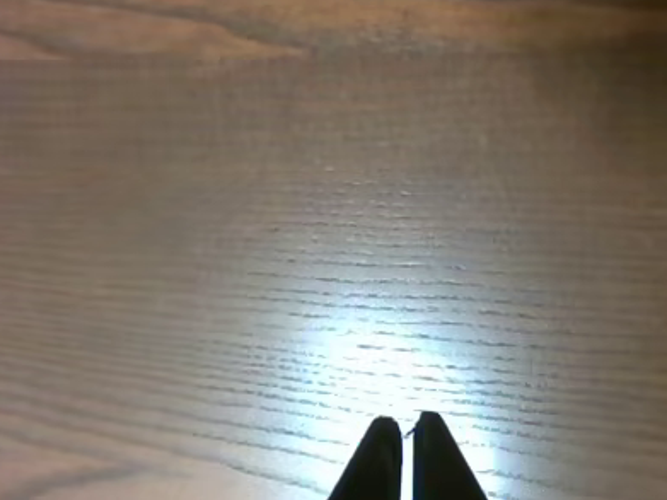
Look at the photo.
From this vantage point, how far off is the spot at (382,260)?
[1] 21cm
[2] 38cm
1
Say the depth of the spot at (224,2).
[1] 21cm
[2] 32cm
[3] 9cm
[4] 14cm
1
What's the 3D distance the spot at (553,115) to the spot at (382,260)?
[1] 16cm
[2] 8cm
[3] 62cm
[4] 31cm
2
